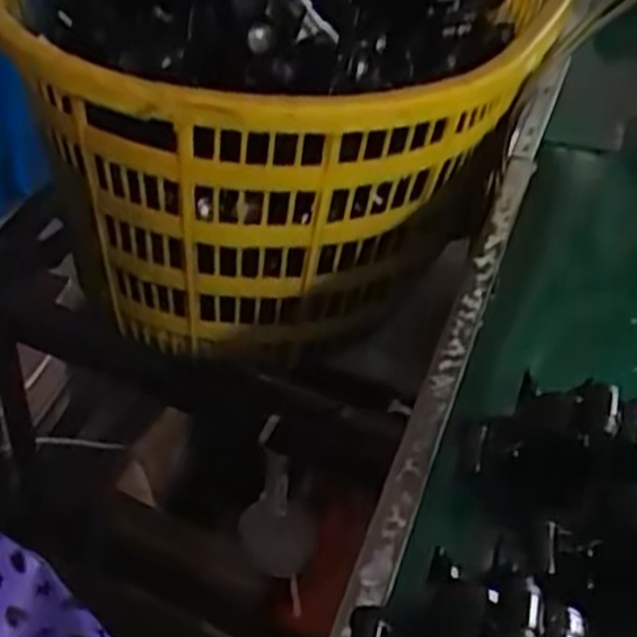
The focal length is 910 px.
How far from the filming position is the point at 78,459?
1187 millimetres

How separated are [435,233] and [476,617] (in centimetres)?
54.8

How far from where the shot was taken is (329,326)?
2.780ft

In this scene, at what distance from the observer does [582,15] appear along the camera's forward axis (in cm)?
90.4

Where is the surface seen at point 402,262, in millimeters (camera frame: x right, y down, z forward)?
(75, -50, 853)

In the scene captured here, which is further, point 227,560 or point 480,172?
point 227,560

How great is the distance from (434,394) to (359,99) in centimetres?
26.2

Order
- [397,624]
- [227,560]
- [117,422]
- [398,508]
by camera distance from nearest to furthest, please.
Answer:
1. [397,624]
2. [398,508]
3. [227,560]
4. [117,422]

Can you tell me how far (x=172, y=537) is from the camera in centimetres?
109.2

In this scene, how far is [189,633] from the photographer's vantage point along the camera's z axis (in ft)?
3.857

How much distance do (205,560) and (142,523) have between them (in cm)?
9.3

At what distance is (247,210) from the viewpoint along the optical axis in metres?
0.780

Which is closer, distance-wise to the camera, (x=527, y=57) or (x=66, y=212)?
(x=527, y=57)

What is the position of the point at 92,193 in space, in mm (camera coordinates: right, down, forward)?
(-200, -109, 803)

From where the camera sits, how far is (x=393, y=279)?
2.812 ft

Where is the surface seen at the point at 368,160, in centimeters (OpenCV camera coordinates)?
(3.7, -11.8, 71.7)

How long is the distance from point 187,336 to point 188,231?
0.131 metres

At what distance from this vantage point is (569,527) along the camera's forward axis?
1.373 feet

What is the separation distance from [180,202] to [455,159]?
0.234 m

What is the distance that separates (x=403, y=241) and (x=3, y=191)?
0.584m

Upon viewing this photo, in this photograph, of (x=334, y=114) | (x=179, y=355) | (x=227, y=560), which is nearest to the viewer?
(x=334, y=114)

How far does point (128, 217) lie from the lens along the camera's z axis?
0.791 meters

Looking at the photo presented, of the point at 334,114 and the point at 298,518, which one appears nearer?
the point at 334,114
